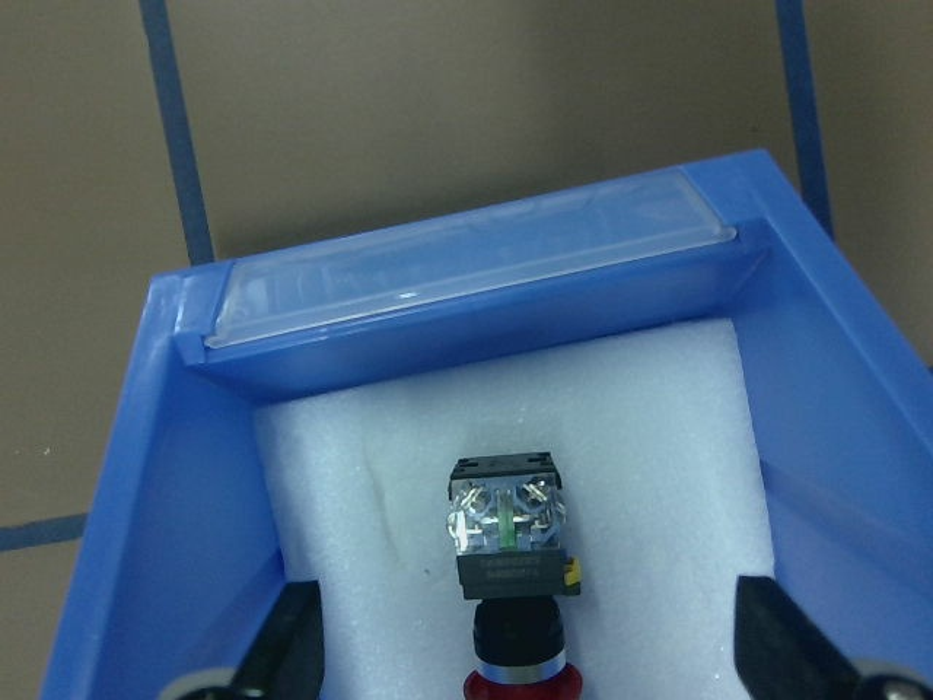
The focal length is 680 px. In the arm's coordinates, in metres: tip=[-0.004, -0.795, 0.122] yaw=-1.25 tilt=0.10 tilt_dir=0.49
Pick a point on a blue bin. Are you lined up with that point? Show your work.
Blue bin: at (177, 584)
Going straight down, the gripper lands at: (514, 535)
Gap right in the picture ~ -0.091 m
Gap up in the picture ~ -0.002 m
Picture right, in the arm's axes = (cos(yaw), sin(yaw)) = (cos(-1.25), sin(-1.25)) = (0.315, -0.949)
Picture up, in the arm's axes = (-sin(yaw), cos(yaw)) = (0.949, 0.315)
Move = gap right * picture right + gap up * picture up = -0.091 * (0.315, -0.949) + (-0.002) * (0.949, 0.315) = (-0.031, 0.086) m
New position = tip + move = (-0.004, -0.795) + (-0.031, 0.086) = (-0.035, -0.709) m
Length of the move = sqrt((-0.031)**2 + 0.086**2) = 0.091 m
Lined up (within 0.02 m)? 0.091 >= 0.02, so no
